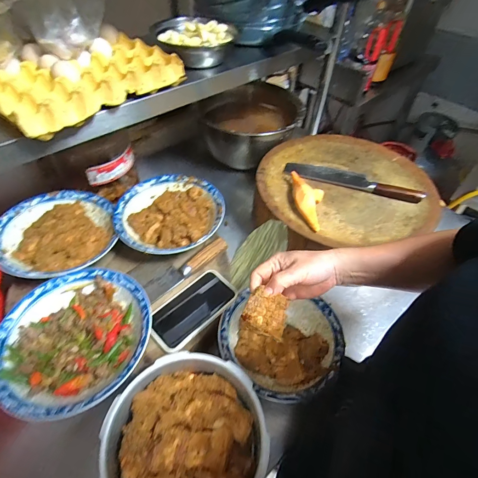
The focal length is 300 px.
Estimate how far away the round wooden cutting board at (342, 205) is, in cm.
70.5
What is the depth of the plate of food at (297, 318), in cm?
53.4
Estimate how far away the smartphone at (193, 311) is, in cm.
52.5
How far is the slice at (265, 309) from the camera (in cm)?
38.6
